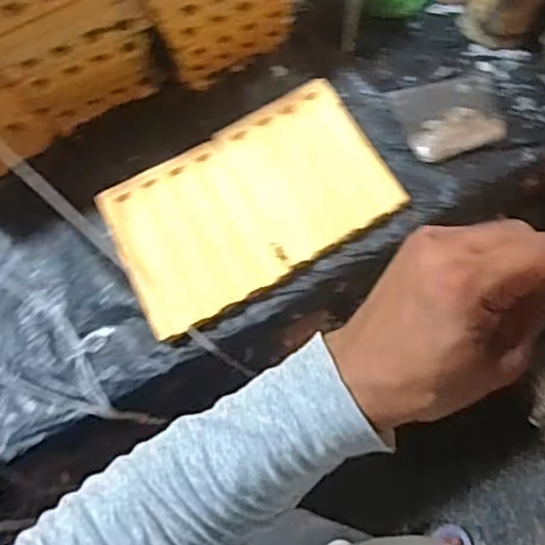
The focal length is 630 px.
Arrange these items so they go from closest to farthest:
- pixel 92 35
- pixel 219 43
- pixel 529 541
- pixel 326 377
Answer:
pixel 326 377
pixel 92 35
pixel 219 43
pixel 529 541

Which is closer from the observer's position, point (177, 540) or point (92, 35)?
point (177, 540)

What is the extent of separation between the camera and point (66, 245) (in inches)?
31.78

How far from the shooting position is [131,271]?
2.502ft

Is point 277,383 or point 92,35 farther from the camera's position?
point 92,35

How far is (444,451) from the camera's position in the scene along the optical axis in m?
1.329

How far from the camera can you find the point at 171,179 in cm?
79.8

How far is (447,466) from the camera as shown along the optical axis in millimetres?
1328

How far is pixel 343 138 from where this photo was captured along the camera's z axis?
746 millimetres

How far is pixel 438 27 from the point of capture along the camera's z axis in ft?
2.620

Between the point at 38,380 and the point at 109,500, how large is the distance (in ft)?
1.481

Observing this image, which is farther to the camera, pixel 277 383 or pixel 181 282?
pixel 181 282

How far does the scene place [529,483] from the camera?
4.276 feet

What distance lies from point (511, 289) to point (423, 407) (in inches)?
2.72

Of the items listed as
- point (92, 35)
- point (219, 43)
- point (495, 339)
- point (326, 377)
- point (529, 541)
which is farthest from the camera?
point (529, 541)

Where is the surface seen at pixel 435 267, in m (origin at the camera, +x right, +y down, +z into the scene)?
(0.073, -0.003, 0.277)

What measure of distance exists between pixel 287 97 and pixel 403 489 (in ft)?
2.836

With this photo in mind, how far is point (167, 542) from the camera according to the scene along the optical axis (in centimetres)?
33.6

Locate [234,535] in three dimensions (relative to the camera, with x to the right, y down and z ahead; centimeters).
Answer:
(-1.6, 12.8, 34.1)

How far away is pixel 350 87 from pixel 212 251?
27.3 centimetres

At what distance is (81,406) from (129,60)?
405 millimetres

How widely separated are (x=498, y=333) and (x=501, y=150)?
1.686 feet

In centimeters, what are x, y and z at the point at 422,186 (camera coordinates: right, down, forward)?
(18.4, -10.5, 75.2)
